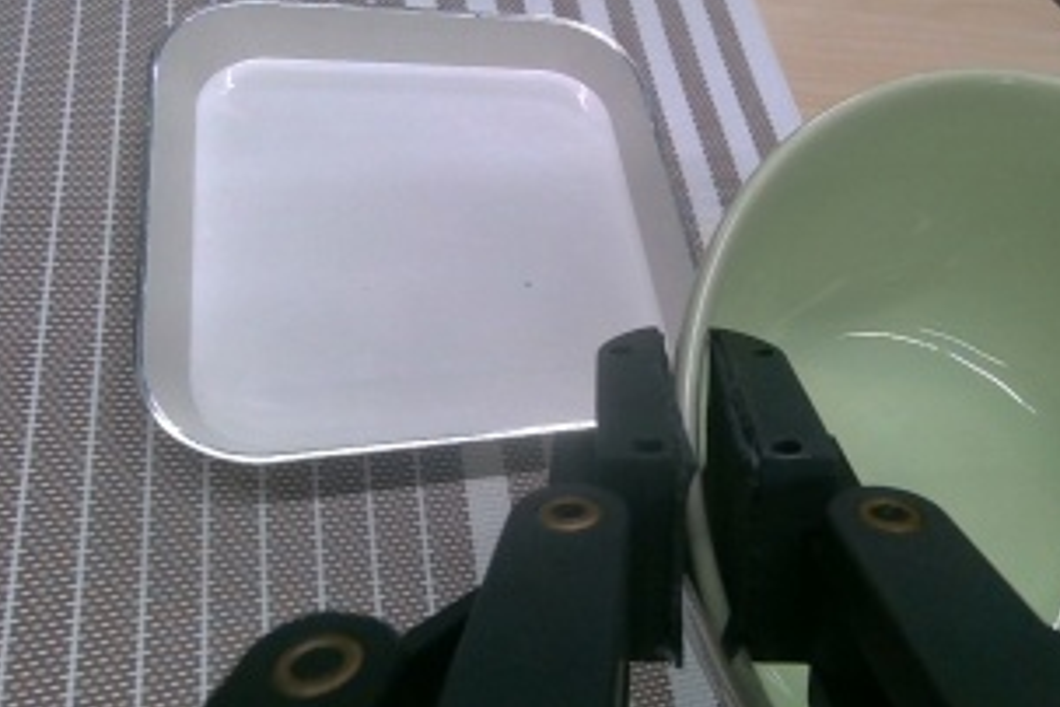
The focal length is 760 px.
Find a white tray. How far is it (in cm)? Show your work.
Position in the image: (414, 211)
Opposite edges: (148, 232), (680, 232)
Size in the image = 680 - 148 = 532 px
Actual size ≈ 15.5 cm
Distance from the camera = focal length × actual size / size in the image = 760 × 15.5 / 532 = 22.1 cm
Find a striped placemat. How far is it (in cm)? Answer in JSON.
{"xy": [96, 558], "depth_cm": 17.4}
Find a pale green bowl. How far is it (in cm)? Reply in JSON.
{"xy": [1051, 302], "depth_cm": 17.4}
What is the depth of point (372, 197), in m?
0.23
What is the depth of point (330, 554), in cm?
18.7
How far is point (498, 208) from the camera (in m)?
0.24
